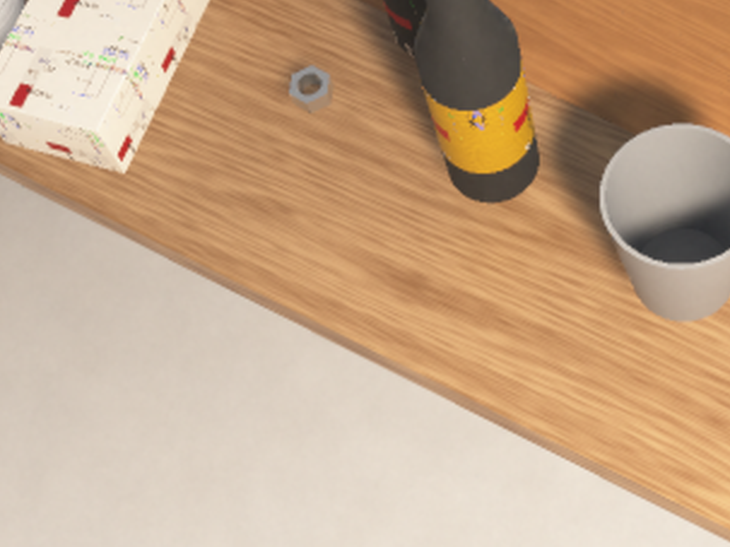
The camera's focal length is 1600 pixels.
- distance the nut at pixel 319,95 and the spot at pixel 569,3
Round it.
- The spot at pixel 569,3 lies at a distance from the nut at pixel 319,95 of about 0.18 metres.
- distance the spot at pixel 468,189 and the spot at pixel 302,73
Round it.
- The spot at pixel 302,73 lies at a distance from the spot at pixel 468,189 of about 0.15 metres.
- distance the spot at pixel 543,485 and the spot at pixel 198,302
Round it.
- The spot at pixel 198,302 lies at a distance from the spot at pixel 543,485 of about 0.42 metres.
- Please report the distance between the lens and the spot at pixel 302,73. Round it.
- Seen from the camera, the spot at pixel 302,73 lies at a depth of 1.07 metres.
